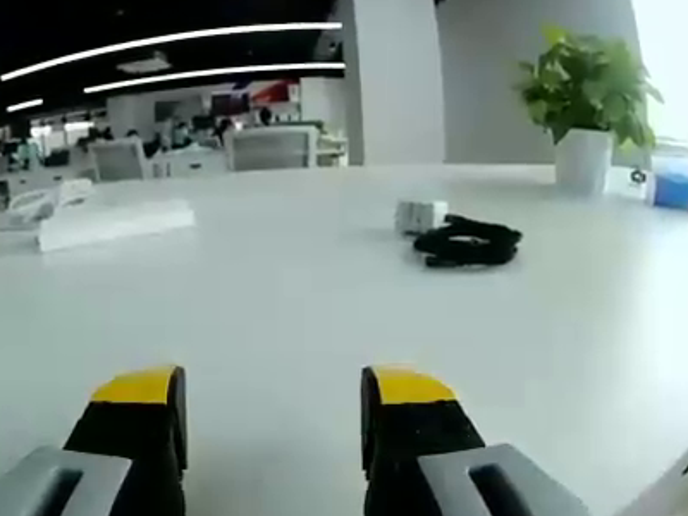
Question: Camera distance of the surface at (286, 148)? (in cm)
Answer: 169.1 centimetres

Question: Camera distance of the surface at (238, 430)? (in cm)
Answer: 13.3 centimetres

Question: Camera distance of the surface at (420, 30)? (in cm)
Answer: 226.3 centimetres

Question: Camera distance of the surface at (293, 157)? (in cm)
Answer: 171.2 centimetres

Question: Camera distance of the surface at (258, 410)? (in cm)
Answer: 14.6 centimetres

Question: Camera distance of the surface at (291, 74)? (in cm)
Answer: 420.0 centimetres

